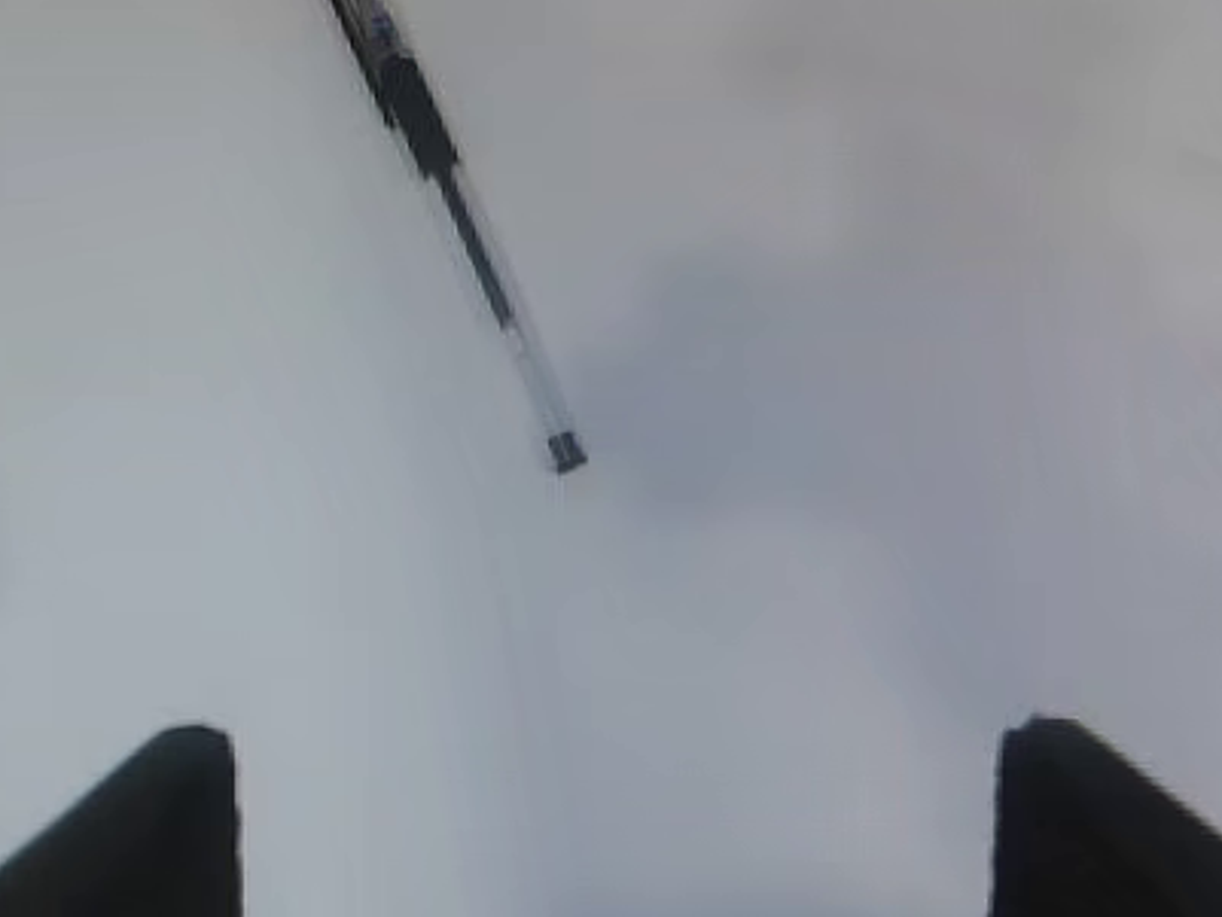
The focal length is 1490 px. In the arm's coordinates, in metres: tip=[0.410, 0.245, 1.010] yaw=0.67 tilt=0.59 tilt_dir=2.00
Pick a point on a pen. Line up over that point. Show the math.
Pen: at (391, 71)
Where the gripper would land: (444, 768)
Offset right in the picture ≈ -0.018 m
Offset up in the picture ≈ 0.172 m
Picture right, in the arm's axes = (cos(yaw), sin(yaw)) = (cos(0.67), sin(0.67)) = (0.784, 0.621)
Picture up, in the arm's axes = (-sin(yaw), cos(yaw)) = (-0.621, 0.784)
Move = offset right · picture right + offset up · picture up = -0.018 · (0.784, 0.621) + 0.172 · (-0.621, 0.784) = (-0.121, 0.124) m
Goal = tip + move = (0.410, 0.245) + (-0.121, 0.124) = (0.289, 0.369) m
Distance to move = √((-0.121)² + 0.124²) = 0.173 m
Lined up already (within 0.02 m)? 0.173 ≥ 0.02, so no
